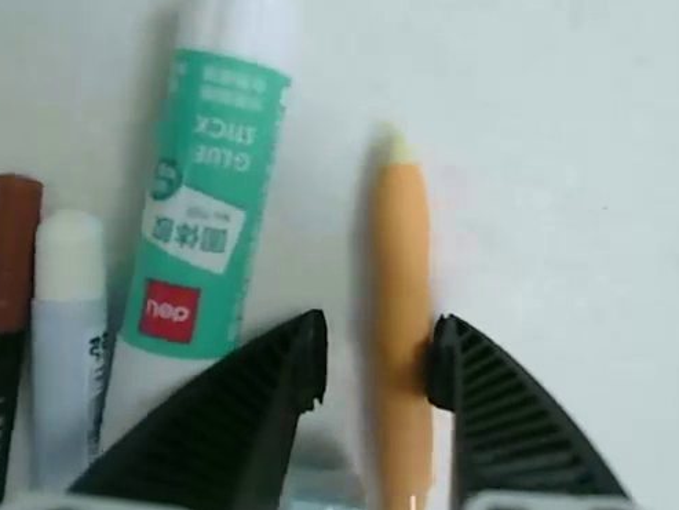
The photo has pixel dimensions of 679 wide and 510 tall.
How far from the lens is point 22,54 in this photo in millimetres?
127

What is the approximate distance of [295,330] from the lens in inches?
4.98

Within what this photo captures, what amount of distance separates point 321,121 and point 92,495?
8.8cm

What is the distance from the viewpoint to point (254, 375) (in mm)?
111

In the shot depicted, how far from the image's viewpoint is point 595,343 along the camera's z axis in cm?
15.8

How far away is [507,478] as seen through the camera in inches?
3.42

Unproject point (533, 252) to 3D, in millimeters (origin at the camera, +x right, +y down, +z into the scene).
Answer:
(48, -1, 152)

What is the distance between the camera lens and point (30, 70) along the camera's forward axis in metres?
0.128

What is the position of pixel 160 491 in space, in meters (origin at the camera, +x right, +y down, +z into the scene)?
(-0.024, 0.031, 0.085)

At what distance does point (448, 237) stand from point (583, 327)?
0.142 feet

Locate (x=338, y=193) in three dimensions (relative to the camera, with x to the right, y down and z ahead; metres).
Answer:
(0.000, -0.014, 0.144)

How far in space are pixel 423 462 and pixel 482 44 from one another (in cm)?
9.9

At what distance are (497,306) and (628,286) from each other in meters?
0.035

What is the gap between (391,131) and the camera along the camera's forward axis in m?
0.142

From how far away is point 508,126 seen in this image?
0.477 ft

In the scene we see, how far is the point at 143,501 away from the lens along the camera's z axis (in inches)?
3.26

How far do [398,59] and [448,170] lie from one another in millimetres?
28

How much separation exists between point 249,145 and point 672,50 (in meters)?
0.105
